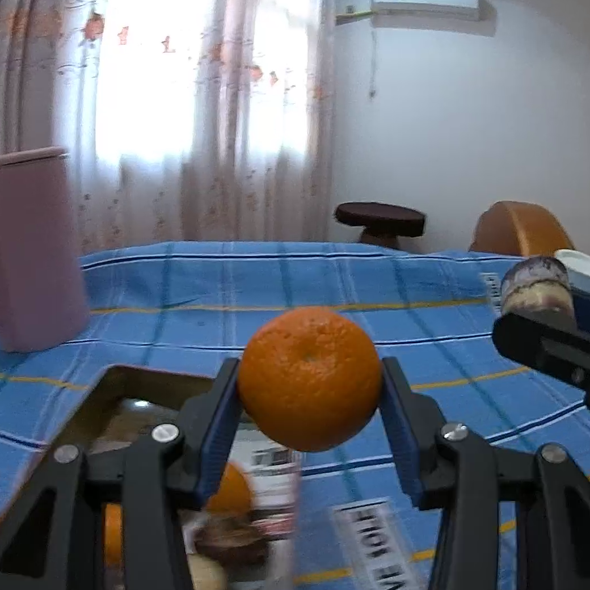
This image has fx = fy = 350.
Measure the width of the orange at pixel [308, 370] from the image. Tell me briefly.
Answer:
The span of the orange at pixel [308, 370] from edge to edge is 4.3cm.
